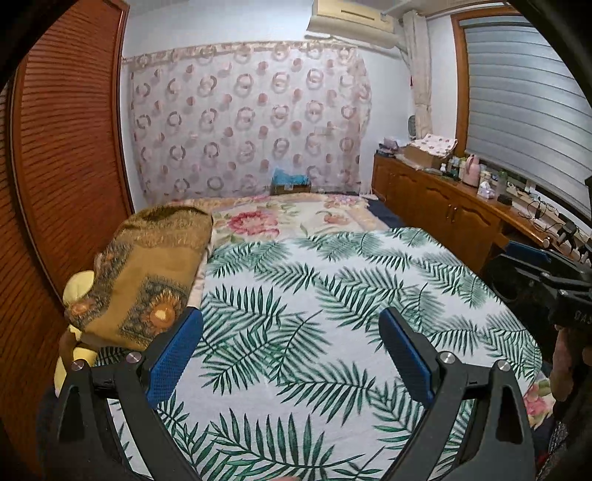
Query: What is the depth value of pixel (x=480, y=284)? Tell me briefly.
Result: In this image, the depth of pixel (x=480, y=284) is roughly 0.337 m.
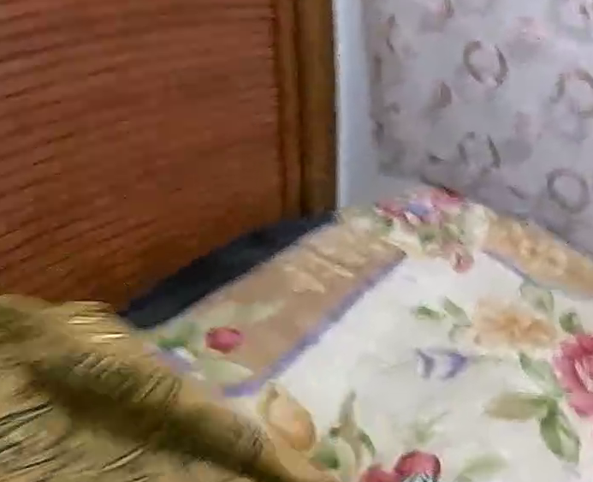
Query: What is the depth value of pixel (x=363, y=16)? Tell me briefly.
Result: In this image, the depth of pixel (x=363, y=16) is roughly 1.466 m.
